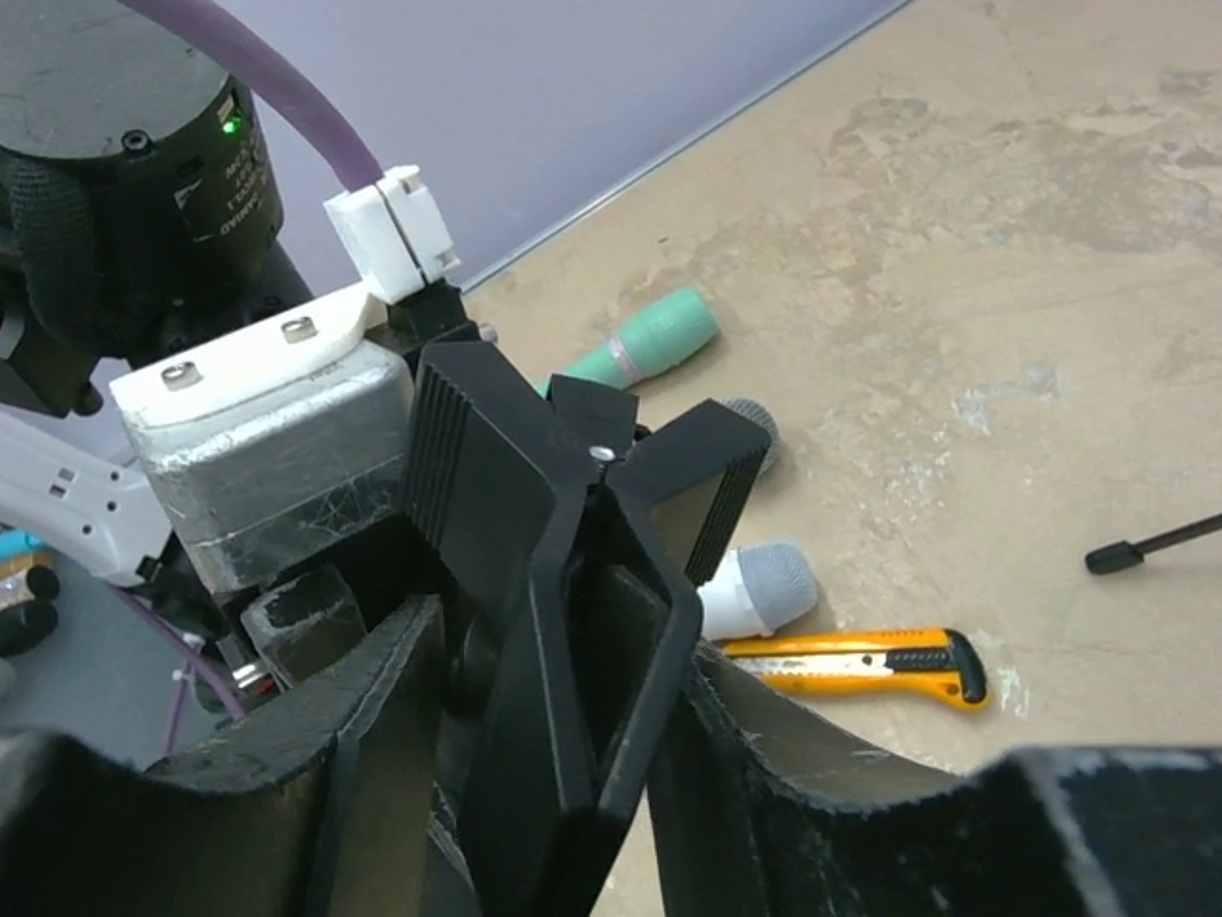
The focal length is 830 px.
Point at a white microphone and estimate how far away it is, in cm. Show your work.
Position in the image: (758, 593)
Opposite edges: (753, 547), (763, 634)
Span in pixels = sqrt((763 - 753)^2 + (634 - 547)^2) = 88 px
Physical span: about 4.5 cm
Depth = focal length * physical span / span in pixels = 830 * 4.5 / 88 = 42.4 cm
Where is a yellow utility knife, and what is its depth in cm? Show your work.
Position in the image: (877, 660)
Opposite edges: (853, 693), (859, 632)
Span in pixels = sqrt((859 - 853)^2 + (693 - 632)^2) = 61 px
Physical span: about 3.0 cm
Depth = focal length * physical span / span in pixels = 830 * 3.0 / 61 = 40.8 cm
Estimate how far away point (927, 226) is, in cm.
54.3
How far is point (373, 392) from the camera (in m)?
0.128
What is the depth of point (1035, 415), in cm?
44.7
